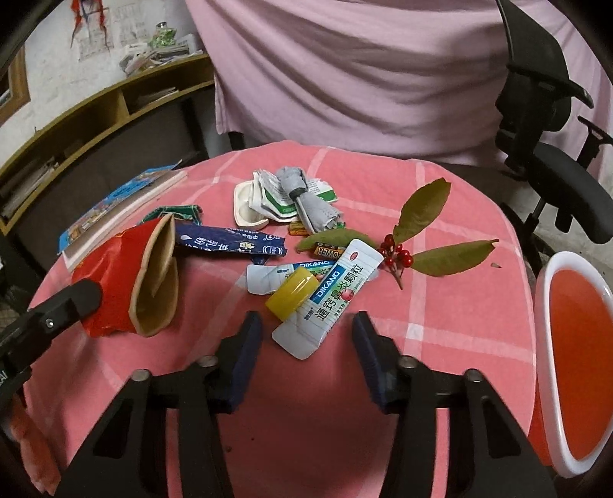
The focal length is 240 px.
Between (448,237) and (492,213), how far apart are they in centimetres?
8.4

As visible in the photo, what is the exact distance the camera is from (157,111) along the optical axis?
0.60 m

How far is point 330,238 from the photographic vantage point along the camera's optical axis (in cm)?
15.2

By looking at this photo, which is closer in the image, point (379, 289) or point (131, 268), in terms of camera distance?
point (131, 268)

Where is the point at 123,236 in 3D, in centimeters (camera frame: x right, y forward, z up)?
(-9.9, 10.1, 1.1)

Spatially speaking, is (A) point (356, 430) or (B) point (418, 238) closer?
(A) point (356, 430)

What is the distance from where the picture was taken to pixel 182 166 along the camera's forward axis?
1122 mm

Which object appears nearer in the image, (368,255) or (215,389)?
(215,389)

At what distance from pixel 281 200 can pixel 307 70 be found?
816 millimetres

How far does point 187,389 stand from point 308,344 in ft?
0.22

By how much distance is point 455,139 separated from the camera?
676 mm

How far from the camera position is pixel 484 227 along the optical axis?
16.6 cm

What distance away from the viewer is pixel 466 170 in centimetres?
79.7

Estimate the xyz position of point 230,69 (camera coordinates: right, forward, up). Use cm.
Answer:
(-30.0, 69.8, 75.3)

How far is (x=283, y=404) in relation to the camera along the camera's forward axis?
0.09m

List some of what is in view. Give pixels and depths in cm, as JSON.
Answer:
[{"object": "grey cloth", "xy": [307, 199], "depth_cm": 16.4}, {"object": "yellow cap", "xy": [293, 293], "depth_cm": 12.4}, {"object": "blue wrapper", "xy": [230, 243], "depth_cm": 14.0}, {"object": "white DIKANG sachet", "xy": [330, 299], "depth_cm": 12.5}]

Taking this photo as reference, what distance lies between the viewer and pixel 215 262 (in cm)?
15.4

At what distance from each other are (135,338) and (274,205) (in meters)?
0.13
